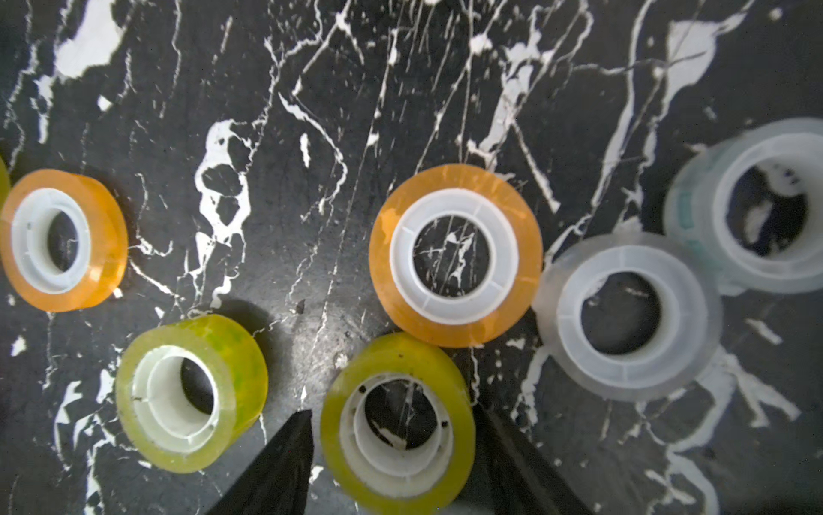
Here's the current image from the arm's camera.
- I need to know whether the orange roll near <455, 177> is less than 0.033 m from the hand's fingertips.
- No
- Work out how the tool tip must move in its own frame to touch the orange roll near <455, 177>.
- Right 17 mm; up 69 mm; forward 30 mm
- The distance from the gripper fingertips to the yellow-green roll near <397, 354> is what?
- Approximately 26 mm
